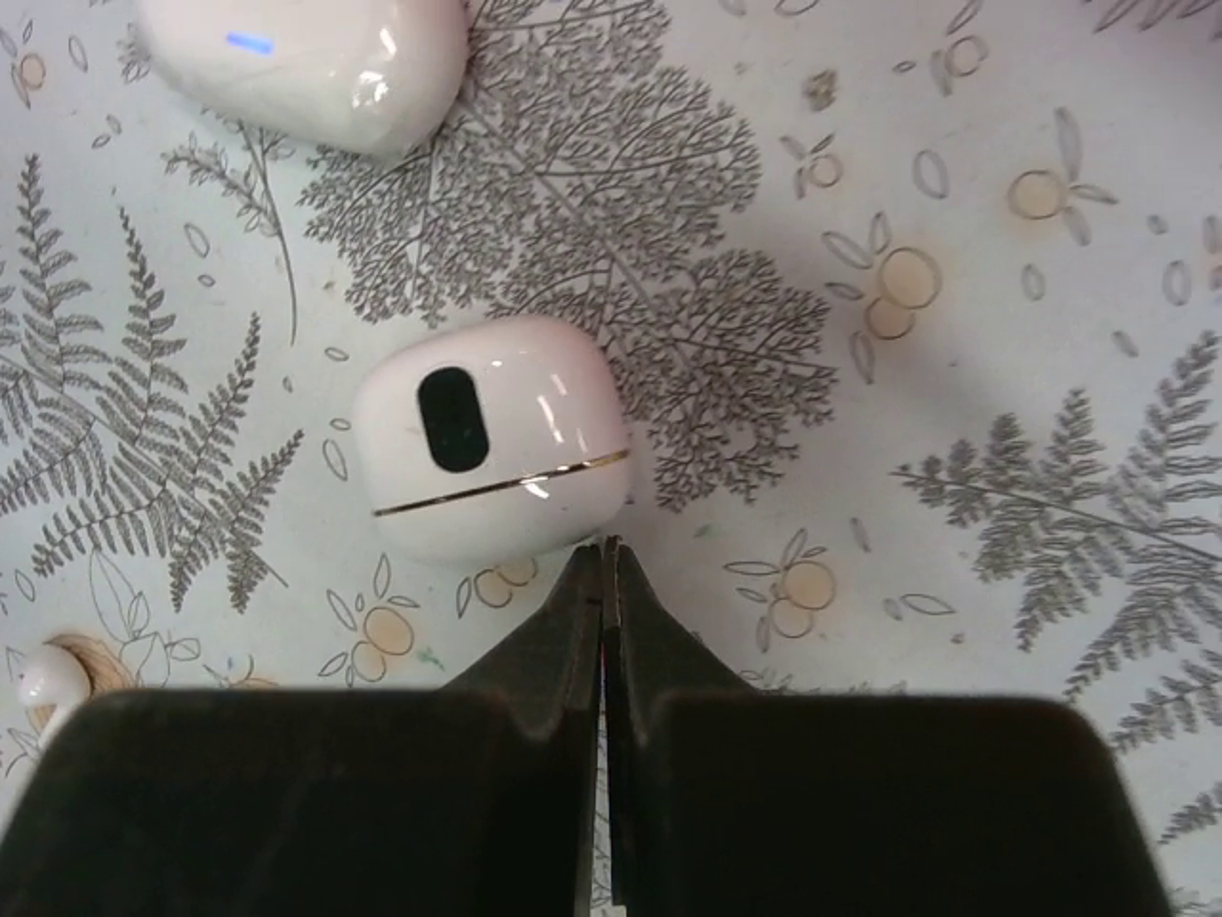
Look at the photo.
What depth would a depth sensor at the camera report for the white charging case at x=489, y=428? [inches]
5.2 in
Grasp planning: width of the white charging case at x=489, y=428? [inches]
2.0 in
